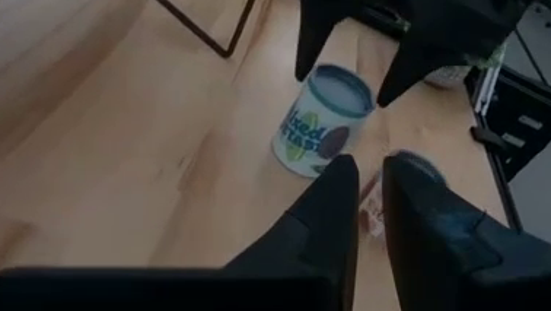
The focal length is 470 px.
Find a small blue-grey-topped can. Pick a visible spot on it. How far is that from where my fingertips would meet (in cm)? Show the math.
Where the fingertips would meet: at (376, 181), depth ≈ 11.0 cm
Small blue-grey-topped can: at (331, 110), depth ≈ 38.5 cm
Forward = object depth − fingertip depth = 38.5 − 11.0 = 27.5 cm
Right of the fingertips ≈ -1.1 cm
Down from the fingertips ≈ -1.0 cm
Total distance = √(forward² + right² + down²) = √(27.5² + (-1.1)² + (-1.0)²) = 27.5 cm
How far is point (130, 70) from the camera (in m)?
0.425
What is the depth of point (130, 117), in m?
0.384
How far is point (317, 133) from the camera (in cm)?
39.7
